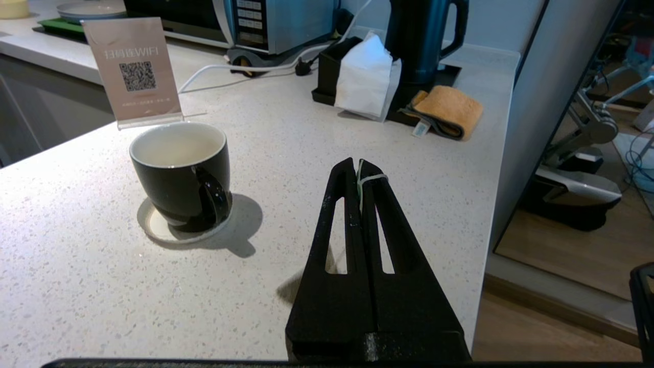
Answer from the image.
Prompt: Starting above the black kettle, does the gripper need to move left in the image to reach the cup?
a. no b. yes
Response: b

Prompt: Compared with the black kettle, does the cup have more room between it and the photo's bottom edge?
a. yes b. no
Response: b

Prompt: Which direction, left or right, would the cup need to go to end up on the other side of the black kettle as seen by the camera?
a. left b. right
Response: b

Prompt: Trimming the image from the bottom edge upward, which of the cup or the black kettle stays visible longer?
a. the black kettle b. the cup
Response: a

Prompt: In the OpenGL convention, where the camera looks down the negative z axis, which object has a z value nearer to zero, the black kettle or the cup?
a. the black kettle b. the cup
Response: b

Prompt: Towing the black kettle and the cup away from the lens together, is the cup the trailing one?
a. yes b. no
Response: a

